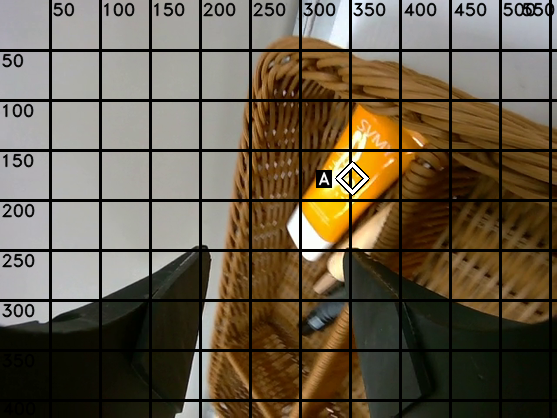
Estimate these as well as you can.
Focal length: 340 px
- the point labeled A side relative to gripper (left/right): Right
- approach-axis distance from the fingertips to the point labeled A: 2 inches
